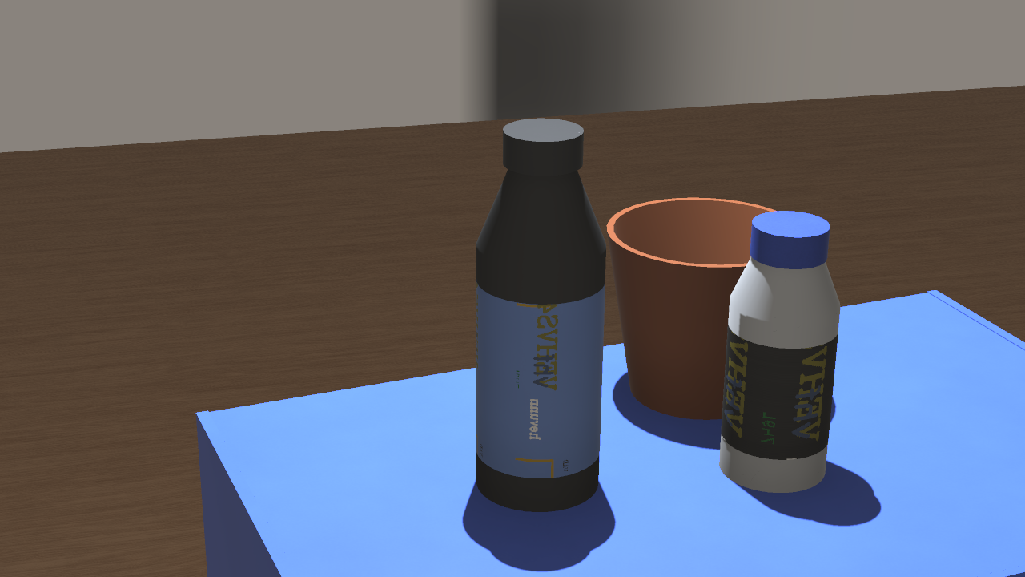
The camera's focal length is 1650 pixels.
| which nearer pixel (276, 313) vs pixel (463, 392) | pixel (463, 392) |
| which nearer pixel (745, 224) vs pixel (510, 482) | pixel (510, 482) |
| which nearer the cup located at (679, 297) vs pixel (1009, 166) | the cup located at (679, 297) |
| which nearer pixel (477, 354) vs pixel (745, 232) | pixel (477, 354) |
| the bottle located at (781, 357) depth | 25.2 in |
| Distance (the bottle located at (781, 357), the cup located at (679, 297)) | 2.6 in |
